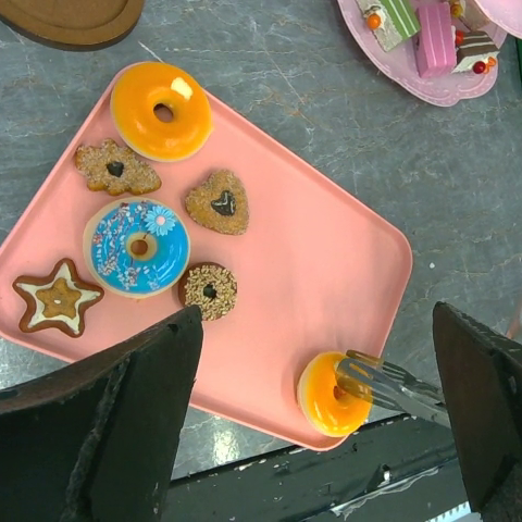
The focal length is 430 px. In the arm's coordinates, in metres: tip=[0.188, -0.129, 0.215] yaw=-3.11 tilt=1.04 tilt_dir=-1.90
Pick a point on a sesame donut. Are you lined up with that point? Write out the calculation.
Sesame donut: pixel (208, 285)
Where the gripper would land if it went straight down: (181, 305)
Error right in the picture ≈ 0.016 m
Error up in the picture ≈ 0.014 m
Picture right, in the arm's axes = (cos(yaw), sin(yaw)) = (cos(-3.11), sin(-3.11)) = (-1.000, -0.032)
Picture up, in the arm's axes = (-sin(yaw), cos(yaw)) = (0.032, -1.000)
Move = error right × picture right + error up × picture up = 0.016 × (-1.000, -0.032) + 0.014 × (0.032, -1.000) = (-0.016, -0.015) m
Goal = tip + move = (0.188, -0.129) + (-0.016, -0.015) = (0.172, -0.144) m
Distance to move = √((-0.016)² + (-0.015)²) = 0.022 m
Lined up (within 0.02 m)? 0.022 ≥ 0.02, so no
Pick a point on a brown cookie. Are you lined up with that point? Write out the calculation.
Brown cookie: pixel (111, 168)
Where the gripper would land if it went straight down: (181, 305)
Error right in the picture ≈ -0.053 m
Error up in the picture ≈ 0.097 m
Picture right, in the arm's axes = (cos(yaw), sin(yaw)) = (cos(-3.11), sin(-3.11)) = (-1.000, -0.032)
Picture up, in the arm's axes = (-sin(yaw), cos(yaw)) = (0.032, -1.000)
Move = error right × picture right + error up × picture up = -0.053 × (-1.000, -0.032) + 0.097 × (0.032, -1.000) = (0.056, -0.095) m
Goal = tip + move = (0.188, -0.129) + (0.056, -0.095) = (0.244, -0.224) m
Distance to move = √(0.056² + (-0.095)²) = 0.110 m
Lined up (within 0.02 m)? 0.110 ≥ 0.02, so no
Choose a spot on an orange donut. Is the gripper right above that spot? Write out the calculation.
Orange donut: pixel (159, 103)
Where the gripper would land if it went straight down: (181, 305)
Error right in the picture ≈ -0.023 m
Error up in the picture ≈ 0.146 m
Picture right, in the arm's axes = (cos(yaw), sin(yaw)) = (cos(-3.11), sin(-3.11)) = (-1.000, -0.032)
Picture up, in the arm's axes = (-sin(yaw), cos(yaw)) = (0.032, -1.000)
Move = error right × picture right + error up × picture up = -0.023 × (-1.000, -0.032) + 0.146 × (0.032, -1.000) = (0.028, -0.145) m
Goal = tip + move = (0.188, -0.129) + (0.028, -0.145) = (0.216, -0.274) m
Distance to move = √(0.028² + (-0.145)²) = 0.148 m
Lined up (within 0.02 m)? 0.148 ≥ 0.02, so no
